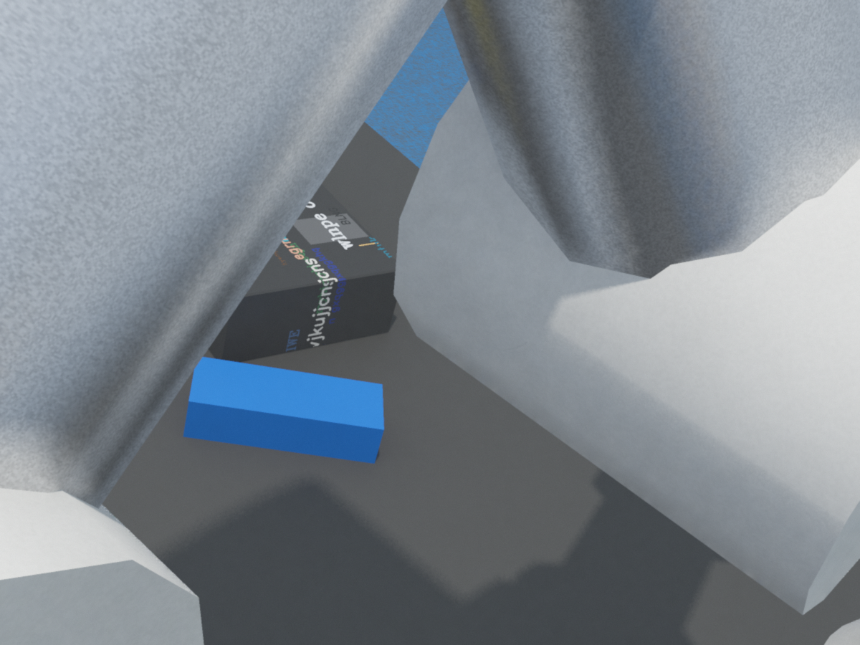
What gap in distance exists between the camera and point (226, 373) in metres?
0.491

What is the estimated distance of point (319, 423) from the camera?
482mm

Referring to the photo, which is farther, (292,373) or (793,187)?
(292,373)

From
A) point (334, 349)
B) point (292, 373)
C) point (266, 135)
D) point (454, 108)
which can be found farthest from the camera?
point (334, 349)

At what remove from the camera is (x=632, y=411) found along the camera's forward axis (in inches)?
7.91

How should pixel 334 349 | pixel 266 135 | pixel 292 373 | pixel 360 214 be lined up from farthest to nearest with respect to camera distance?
pixel 360 214
pixel 334 349
pixel 292 373
pixel 266 135

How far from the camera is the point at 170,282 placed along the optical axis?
13.8cm

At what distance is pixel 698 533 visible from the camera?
0.706 ft

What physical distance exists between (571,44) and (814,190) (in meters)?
0.047

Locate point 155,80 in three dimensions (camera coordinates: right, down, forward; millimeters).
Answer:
(-30, -26, 127)

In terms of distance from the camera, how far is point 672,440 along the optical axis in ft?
0.648

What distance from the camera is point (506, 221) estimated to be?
8.15 inches

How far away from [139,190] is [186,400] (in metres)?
0.380

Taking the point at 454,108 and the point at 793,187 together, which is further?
the point at 454,108

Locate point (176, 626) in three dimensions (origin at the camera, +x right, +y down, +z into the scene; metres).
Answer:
(-0.033, 0.040, 0.154)

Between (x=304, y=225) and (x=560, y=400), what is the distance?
367mm

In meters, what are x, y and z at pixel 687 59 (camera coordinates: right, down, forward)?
(0.037, -0.037, 0.167)

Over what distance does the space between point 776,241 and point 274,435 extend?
0.327m

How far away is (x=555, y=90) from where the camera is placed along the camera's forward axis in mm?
177

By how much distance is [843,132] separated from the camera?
18.4 cm

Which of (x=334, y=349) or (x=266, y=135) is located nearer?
(x=266, y=135)

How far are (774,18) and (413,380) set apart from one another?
1.290 feet

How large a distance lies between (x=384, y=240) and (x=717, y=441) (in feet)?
1.532
